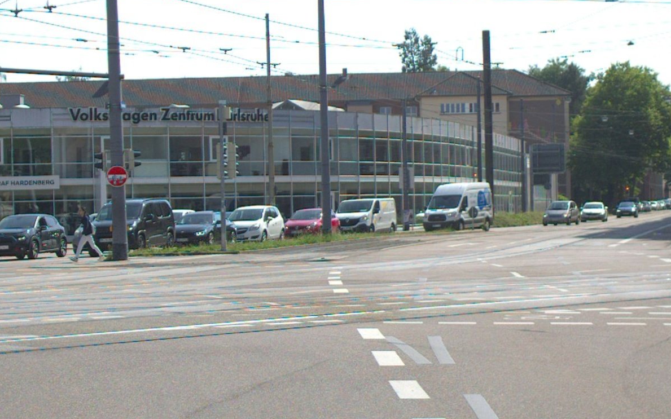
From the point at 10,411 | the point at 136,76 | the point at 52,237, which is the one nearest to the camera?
the point at 10,411

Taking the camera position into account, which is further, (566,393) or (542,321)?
(542,321)

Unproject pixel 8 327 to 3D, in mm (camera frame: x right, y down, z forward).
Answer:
(-4153, 1491, 24383)

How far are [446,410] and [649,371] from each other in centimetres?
396

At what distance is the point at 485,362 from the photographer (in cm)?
1927

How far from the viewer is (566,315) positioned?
83.0ft

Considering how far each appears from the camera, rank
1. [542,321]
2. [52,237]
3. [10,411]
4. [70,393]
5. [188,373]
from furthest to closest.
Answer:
[52,237] > [542,321] > [188,373] > [70,393] > [10,411]

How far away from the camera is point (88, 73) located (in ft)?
183

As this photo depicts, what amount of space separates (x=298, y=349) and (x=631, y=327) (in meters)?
5.00

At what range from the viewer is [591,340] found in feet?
71.4

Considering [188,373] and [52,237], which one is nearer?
[188,373]

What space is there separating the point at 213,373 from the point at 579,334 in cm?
614

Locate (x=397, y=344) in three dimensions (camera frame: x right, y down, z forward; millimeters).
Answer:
(669, 1457, 21061)

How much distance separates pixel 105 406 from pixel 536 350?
645cm

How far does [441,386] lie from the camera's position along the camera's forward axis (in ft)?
55.8

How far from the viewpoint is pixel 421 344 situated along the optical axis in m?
21.0

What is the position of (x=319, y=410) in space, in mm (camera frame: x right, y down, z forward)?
(-128, 1560, 15115)

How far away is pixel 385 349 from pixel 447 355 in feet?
2.46

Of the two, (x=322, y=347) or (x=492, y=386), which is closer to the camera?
(x=492, y=386)

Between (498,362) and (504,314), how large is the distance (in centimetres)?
613

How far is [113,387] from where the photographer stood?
55.1ft

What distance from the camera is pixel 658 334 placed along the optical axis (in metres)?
22.6

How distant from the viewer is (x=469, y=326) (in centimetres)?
2353
